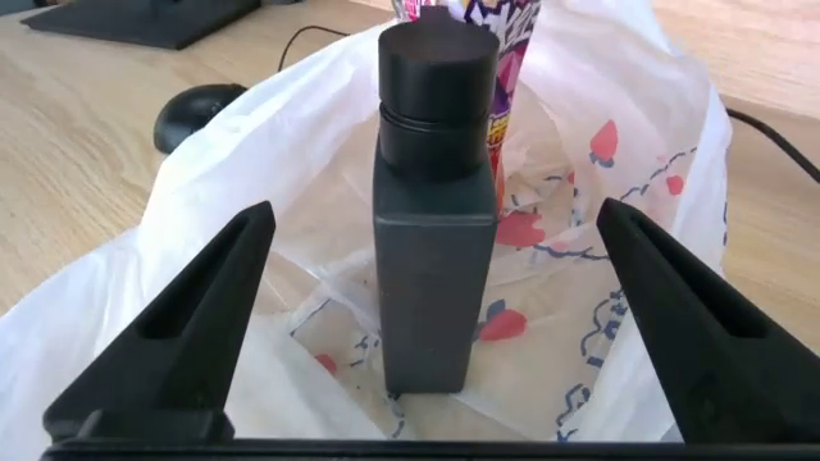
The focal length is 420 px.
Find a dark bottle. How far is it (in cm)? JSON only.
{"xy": [433, 307], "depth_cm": 12.7}
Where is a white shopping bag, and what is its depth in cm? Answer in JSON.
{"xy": [231, 167], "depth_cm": 20.3}
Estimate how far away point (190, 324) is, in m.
0.07
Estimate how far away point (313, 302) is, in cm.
20.5
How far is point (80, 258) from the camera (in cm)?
24.6
